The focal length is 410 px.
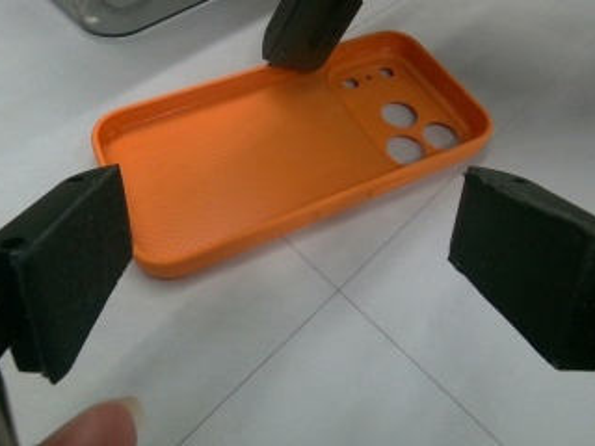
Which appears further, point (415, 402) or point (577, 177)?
point (577, 177)

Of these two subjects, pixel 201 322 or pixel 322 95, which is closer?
pixel 201 322

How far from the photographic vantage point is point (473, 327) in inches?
5.57

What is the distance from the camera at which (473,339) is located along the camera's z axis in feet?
0.457

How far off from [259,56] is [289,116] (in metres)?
0.044

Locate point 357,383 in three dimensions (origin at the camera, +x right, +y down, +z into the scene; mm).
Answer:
(18, 50, 126)

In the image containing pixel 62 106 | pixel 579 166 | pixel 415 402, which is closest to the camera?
pixel 415 402

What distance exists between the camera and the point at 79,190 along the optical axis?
0.263ft

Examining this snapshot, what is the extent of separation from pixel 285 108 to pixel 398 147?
5.2 cm

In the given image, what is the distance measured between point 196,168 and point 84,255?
0.084 meters

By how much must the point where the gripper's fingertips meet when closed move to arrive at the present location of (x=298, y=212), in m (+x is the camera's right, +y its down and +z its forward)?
(0.004, 0.001, 0.033)

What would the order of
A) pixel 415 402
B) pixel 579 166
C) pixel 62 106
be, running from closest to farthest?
pixel 415 402
pixel 62 106
pixel 579 166

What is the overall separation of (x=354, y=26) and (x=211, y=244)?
0.156 m

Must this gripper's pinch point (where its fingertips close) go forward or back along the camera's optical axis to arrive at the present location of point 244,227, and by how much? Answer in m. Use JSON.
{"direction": "forward", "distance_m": 0.039}

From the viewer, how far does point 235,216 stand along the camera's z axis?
5.84 inches

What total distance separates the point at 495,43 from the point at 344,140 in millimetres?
121

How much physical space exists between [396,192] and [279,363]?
83 mm

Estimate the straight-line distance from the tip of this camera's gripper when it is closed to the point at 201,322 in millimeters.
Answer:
50

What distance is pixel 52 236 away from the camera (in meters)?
0.067

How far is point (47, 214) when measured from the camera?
7.1 centimetres

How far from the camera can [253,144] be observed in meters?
0.167

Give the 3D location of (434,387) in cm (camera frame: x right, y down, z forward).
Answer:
(4.2, 5.1, 12.9)

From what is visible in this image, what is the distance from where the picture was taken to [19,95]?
166 mm

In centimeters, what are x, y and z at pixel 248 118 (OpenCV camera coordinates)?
(-2.2, -4.5, 17.3)

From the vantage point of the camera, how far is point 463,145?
170 millimetres

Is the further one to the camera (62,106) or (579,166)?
(579,166)

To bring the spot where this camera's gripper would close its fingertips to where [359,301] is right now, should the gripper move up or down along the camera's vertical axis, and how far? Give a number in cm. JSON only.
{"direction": "down", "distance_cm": 3.2}
